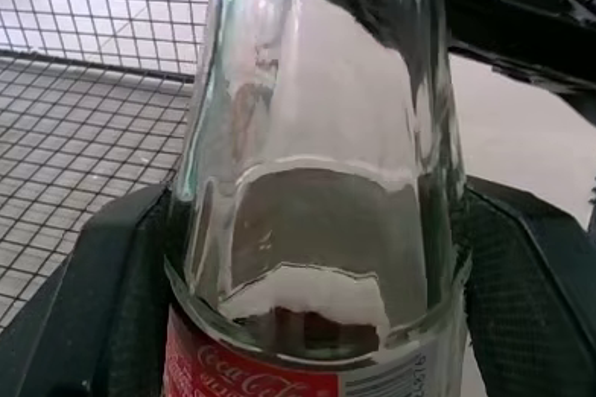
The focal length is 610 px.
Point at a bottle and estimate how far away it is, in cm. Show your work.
Position in the image: (298, 362)
Endpoints: (184, 153), (457, 156)
Span in the image = √((457 - 184)² + (156 - 153)²) = 273 px
True span ≈ 3.6 cm
Depth = focal length · true span / span in the image = 610 · 3.6 / 273 = 8.0 cm
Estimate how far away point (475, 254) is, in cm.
8.7
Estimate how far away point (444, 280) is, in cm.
8.0
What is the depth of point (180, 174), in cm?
8.6
